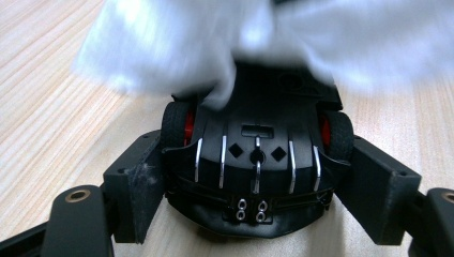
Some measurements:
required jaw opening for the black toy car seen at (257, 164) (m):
0.06
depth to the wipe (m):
0.07
